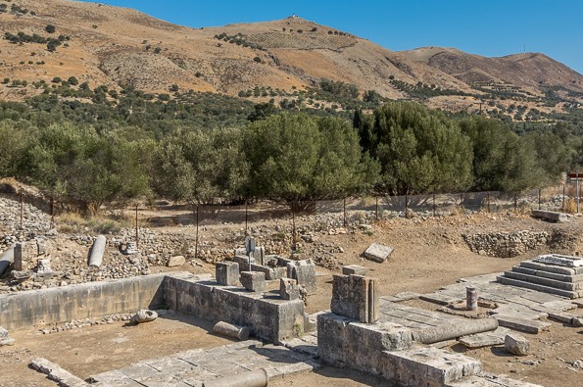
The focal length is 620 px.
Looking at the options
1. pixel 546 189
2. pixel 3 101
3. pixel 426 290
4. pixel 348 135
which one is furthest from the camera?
pixel 3 101

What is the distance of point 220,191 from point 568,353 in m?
21.3

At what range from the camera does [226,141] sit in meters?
32.7

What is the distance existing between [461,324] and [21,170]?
74.8 feet

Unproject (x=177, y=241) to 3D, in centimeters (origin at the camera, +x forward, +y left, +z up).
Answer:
(2354, 413, -173)

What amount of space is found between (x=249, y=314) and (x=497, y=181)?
2190 centimetres

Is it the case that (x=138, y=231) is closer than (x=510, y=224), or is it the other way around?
(x=138, y=231)

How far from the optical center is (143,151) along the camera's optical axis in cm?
3229

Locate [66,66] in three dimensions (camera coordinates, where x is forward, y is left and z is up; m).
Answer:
(70.25, 24.69, 14.13)

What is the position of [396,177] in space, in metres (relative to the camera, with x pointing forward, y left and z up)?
(31.16, -5.33, 0.80)

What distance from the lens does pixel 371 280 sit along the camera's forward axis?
12496 millimetres

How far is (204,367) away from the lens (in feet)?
42.3

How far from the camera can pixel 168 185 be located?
32040 mm

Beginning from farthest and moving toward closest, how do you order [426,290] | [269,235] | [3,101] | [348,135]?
1. [3,101]
2. [348,135]
3. [269,235]
4. [426,290]

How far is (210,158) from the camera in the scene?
31.9 m

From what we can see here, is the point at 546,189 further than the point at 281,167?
Yes

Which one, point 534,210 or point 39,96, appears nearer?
point 534,210

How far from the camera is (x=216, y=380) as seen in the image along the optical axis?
11.5 metres

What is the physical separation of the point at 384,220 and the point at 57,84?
155 ft

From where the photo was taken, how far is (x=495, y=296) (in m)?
18.6

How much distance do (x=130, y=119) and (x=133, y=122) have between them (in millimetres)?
1574

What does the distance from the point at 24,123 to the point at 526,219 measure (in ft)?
90.8

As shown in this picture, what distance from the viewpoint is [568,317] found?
15848 mm
